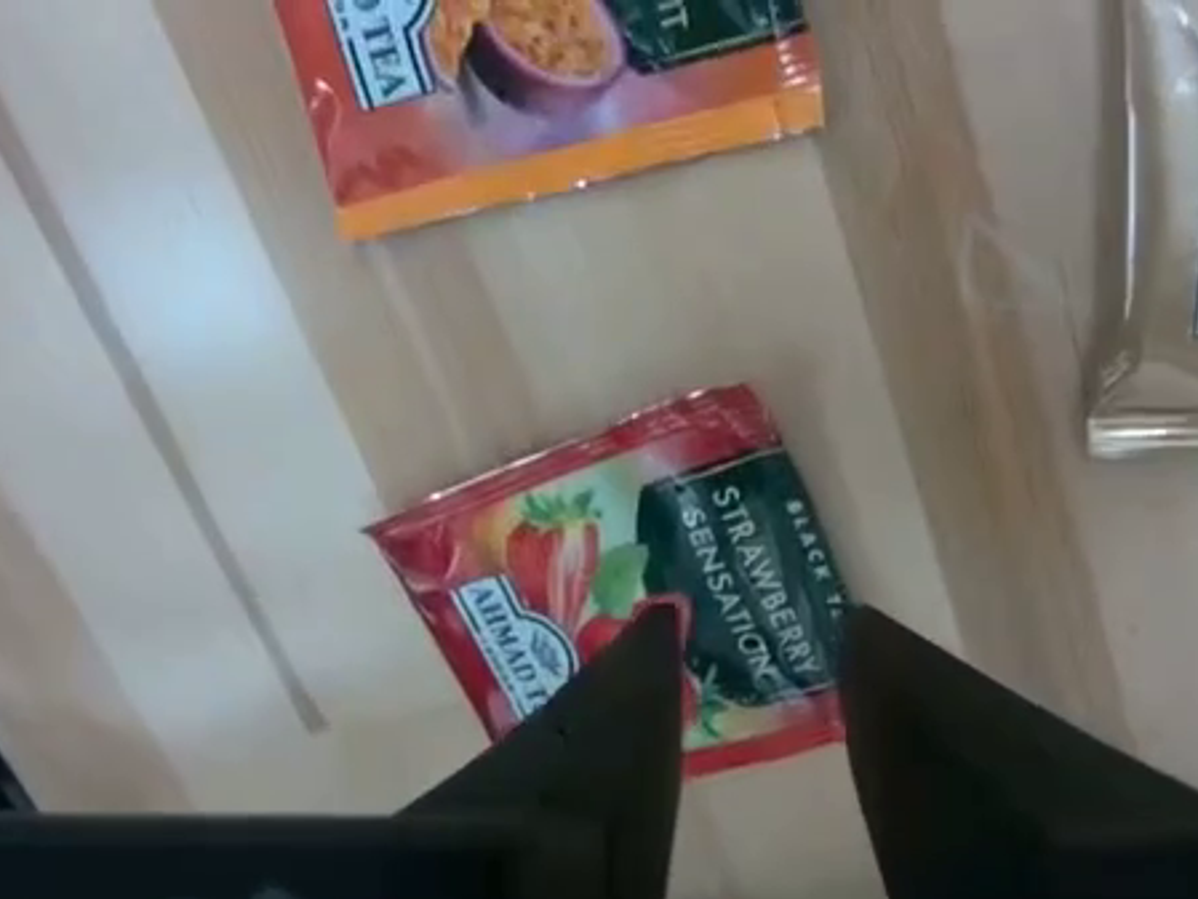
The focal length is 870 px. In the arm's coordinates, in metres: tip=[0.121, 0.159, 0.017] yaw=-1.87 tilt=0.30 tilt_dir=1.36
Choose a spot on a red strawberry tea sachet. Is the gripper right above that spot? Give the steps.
Red strawberry tea sachet: at (655, 516)
Spot straight below the gripper: (799, 537)
Gap right in the picture ~ -0.023 m
Gap up in the picture ~ 0.001 m
Picture right, in the arm's axes = (cos(yaw), sin(yaw)) = (cos(-1.87), sin(-1.87)) = (-0.295, -0.956)
Picture up, in the arm's axes = (-sin(yaw), cos(yaw)) = (0.956, -0.295)
Move = gap right * picture right + gap up * picture up = -0.023 * (-0.295, -0.956) + 0.001 * (0.956, -0.295) = (0.008, 0.022) m
New position = tip + move = (0.121, 0.159) + (0.008, 0.022) = (0.129, 0.181) m
Distance to move = sqrt(0.008**2 + 0.022**2) = 0.023 m
Lined up (within 0.02 m)? 0.023 >= 0.02, so no
